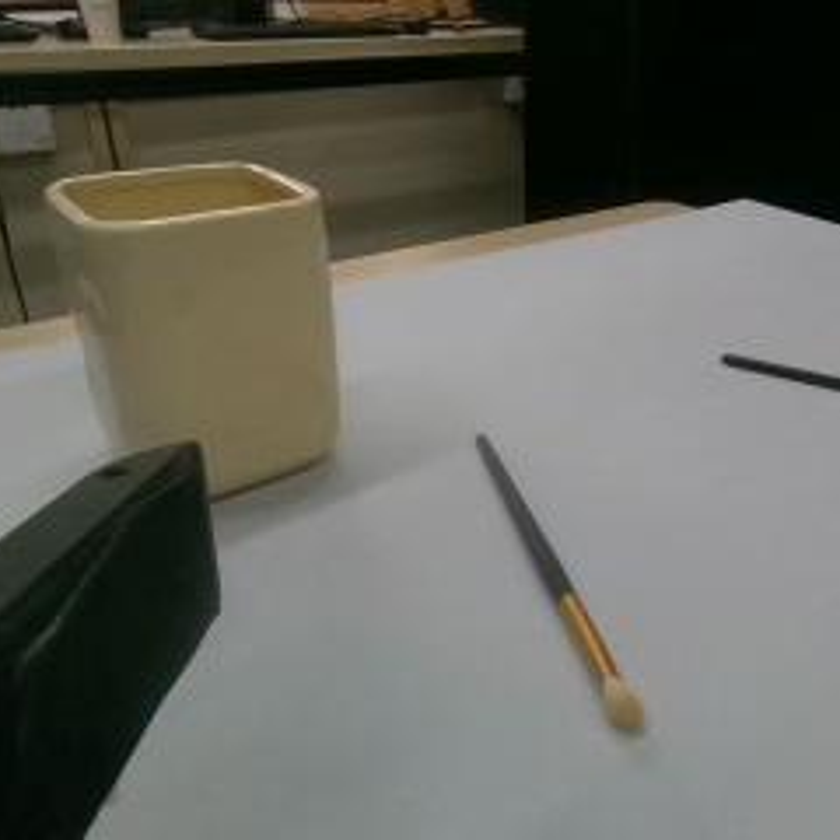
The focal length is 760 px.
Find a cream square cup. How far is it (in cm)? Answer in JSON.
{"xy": [204, 320], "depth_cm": 25.5}
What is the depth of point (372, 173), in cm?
171.1
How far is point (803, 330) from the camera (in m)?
0.45
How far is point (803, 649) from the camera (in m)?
0.23
